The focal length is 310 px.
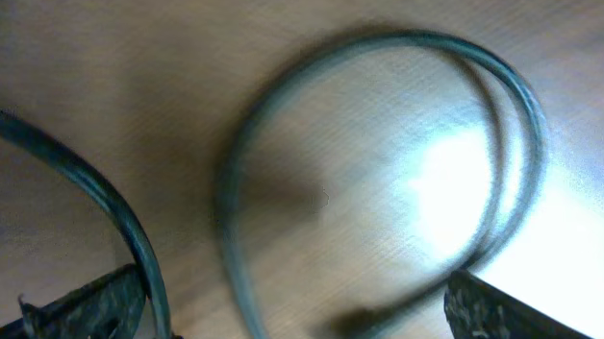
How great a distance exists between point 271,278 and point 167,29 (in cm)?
11.0

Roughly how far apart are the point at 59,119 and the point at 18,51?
0.026 meters

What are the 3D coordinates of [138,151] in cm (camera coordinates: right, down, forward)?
(-6.4, -0.7, 12.1)

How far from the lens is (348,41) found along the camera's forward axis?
0.400ft

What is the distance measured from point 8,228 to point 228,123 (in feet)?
0.319

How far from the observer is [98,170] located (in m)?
0.121

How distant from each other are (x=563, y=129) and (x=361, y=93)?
9.5cm

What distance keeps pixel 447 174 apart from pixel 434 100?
33mm

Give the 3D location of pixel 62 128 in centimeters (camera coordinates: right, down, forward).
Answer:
(-9.1, -1.6, 11.6)

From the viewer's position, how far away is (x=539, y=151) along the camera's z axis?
0.142 meters

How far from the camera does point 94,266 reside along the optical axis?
0.129m

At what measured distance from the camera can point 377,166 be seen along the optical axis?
13.4cm

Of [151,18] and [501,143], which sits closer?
[151,18]

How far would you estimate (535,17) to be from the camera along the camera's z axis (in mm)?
129

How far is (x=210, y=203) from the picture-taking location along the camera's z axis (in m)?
0.129

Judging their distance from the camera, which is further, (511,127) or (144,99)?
(511,127)

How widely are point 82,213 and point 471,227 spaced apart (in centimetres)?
17.0

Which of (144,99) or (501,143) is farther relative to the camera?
(501,143)

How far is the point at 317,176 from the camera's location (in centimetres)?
13.2

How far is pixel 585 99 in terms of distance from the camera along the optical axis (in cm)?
13.9

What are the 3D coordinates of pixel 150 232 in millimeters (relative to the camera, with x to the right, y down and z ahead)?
(-63, 26, 129)
